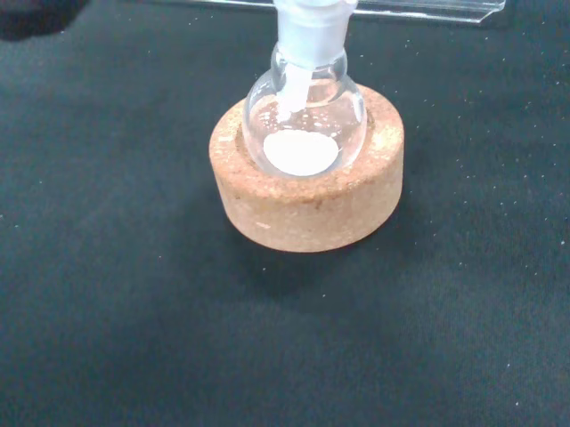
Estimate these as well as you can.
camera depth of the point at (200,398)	178 mm
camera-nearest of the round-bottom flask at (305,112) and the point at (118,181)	the round-bottom flask at (305,112)
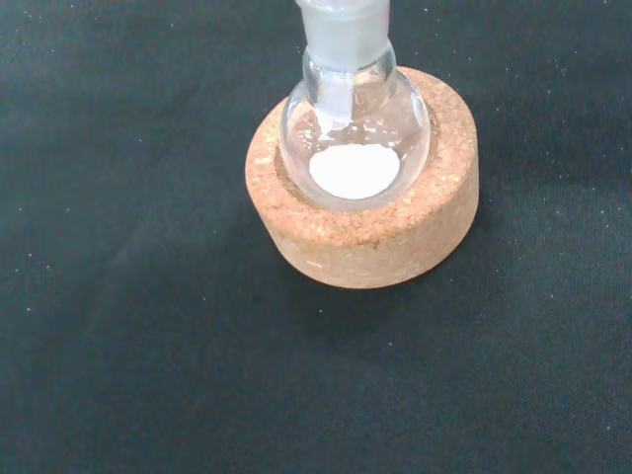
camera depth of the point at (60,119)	297 mm
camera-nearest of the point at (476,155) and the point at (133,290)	the point at (476,155)
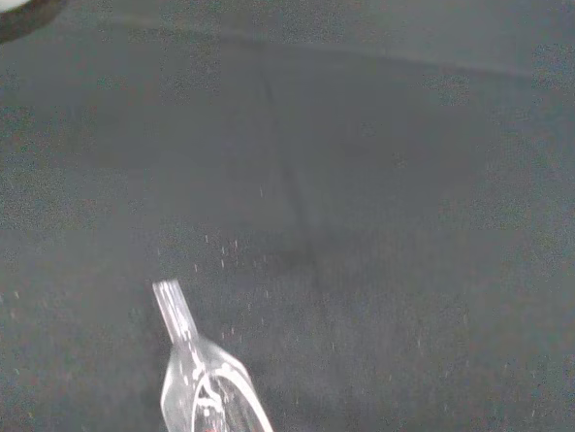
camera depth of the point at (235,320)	286 mm
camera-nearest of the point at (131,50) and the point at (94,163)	the point at (94,163)
